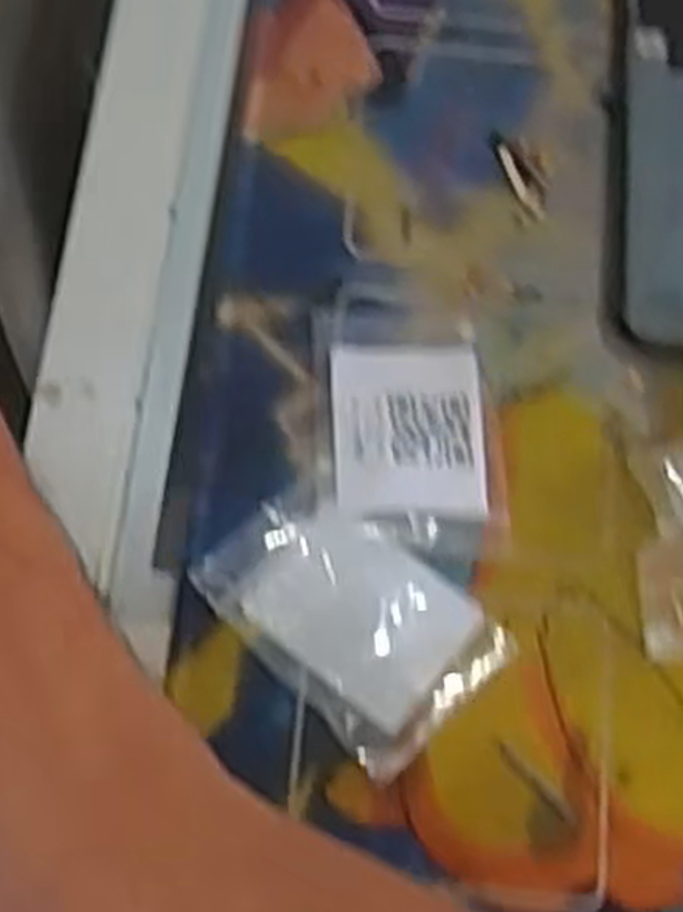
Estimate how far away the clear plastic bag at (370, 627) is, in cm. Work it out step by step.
Edges: (257, 512), (449, 716)
Physical size ≈ 7.1 cm
Size in the image = √((449 - 257)² + (716 - 512)²) = 280 px
Focal length ≈ 1220 px
Distance = focal length × physical size / size in the image = 1220 × 7.1 / 280 = 30.9 cm
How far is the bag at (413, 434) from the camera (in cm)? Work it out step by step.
Edges: (401, 314), (426, 556)
Physical size ≈ 6.5 cm
Size in the image = √((426 - 401)² + (556 - 314)²) = 243 px
Distance = focal length × physical size / size in the image = 1220 × 6.5 / 243 = 32.6 cm
